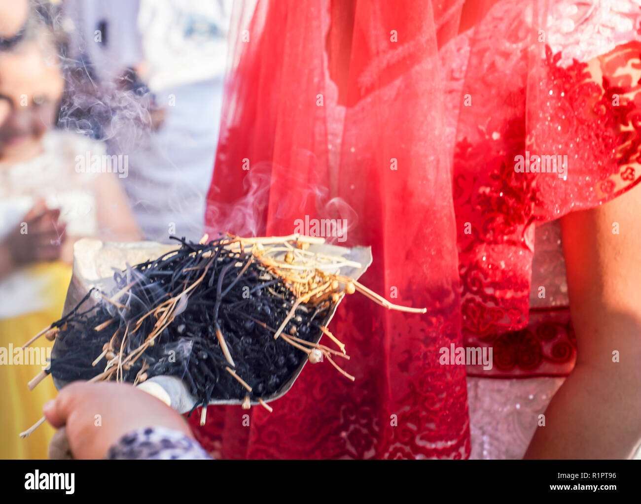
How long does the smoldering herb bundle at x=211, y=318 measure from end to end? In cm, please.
26.0 cm

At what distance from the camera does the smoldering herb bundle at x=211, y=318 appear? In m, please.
0.349 m

